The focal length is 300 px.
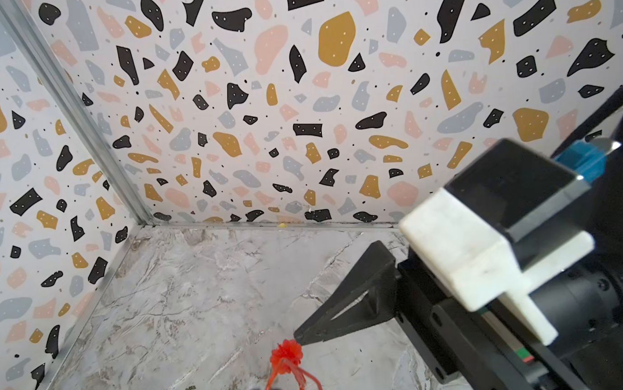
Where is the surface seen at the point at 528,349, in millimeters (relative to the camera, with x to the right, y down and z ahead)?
(97, 67, 147)

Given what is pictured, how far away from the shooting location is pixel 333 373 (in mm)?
421

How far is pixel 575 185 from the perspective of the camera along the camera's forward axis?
0.327 feet

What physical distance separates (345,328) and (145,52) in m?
0.517

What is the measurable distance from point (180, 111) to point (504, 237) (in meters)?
0.568

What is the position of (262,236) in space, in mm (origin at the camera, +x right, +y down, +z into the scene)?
(-105, 82, 617)

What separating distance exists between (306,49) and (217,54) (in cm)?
14.2

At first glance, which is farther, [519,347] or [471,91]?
[471,91]

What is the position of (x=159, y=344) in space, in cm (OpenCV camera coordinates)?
(-25.6, 23.5, 45.9)

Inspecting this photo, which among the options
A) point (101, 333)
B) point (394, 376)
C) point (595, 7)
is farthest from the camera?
point (101, 333)

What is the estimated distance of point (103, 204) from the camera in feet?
2.023

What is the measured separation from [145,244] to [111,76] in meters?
0.315

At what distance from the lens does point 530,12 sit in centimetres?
45.5

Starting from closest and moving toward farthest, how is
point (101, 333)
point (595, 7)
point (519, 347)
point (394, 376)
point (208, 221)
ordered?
point (519, 347) < point (394, 376) < point (595, 7) < point (101, 333) < point (208, 221)

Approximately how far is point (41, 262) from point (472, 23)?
75.3 cm

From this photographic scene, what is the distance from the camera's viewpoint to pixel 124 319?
0.496m

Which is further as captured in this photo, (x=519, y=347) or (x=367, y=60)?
(x=367, y=60)

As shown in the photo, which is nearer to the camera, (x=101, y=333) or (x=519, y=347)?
(x=519, y=347)

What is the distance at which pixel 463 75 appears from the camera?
0.504 metres

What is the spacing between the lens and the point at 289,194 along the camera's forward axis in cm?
65.7

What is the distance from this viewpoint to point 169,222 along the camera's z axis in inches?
28.89

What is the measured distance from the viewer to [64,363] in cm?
44.0

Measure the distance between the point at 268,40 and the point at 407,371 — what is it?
49.5cm
